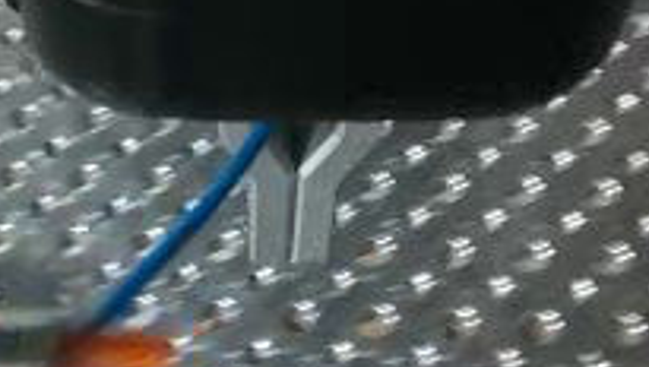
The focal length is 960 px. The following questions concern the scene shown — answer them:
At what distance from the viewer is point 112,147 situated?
10.56 inches

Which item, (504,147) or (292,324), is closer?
(292,324)

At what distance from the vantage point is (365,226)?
260mm

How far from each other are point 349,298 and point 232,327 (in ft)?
0.10

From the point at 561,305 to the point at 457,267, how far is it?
0.088ft

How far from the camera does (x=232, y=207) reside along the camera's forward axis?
260 mm

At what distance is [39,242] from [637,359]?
0.505ft

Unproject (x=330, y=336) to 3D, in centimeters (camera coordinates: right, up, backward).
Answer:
(0.1, -3.8, -24.2)

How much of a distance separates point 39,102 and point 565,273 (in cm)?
15.3

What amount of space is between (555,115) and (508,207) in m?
0.04

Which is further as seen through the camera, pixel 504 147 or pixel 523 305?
pixel 504 147

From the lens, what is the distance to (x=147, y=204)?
259mm

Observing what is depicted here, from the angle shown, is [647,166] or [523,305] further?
[647,166]

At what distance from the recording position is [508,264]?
25.7cm

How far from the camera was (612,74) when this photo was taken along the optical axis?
11.56 inches

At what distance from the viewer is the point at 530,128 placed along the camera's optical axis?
281 millimetres

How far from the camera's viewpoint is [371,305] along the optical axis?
24.8cm

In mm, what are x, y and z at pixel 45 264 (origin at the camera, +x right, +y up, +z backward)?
(-73, -21, -247)

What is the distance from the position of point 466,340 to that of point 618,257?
0.05 metres

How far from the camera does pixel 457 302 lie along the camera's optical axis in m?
0.25

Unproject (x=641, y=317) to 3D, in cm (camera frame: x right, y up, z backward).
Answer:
(7.8, -3.4, -25.2)
